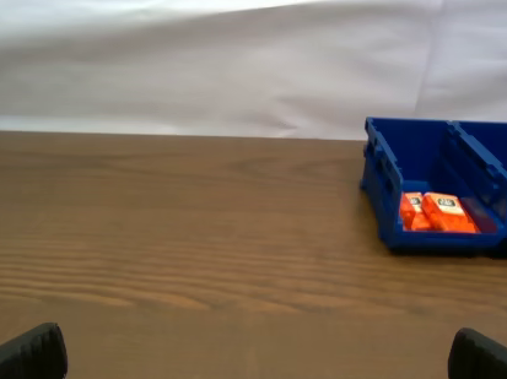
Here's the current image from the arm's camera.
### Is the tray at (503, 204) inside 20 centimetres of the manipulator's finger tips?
No.

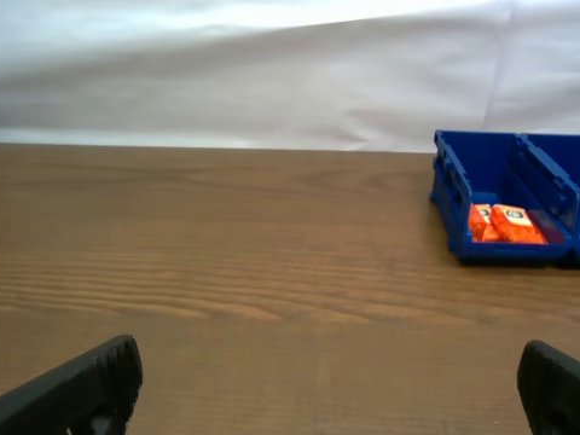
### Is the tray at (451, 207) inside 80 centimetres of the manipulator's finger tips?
Yes.

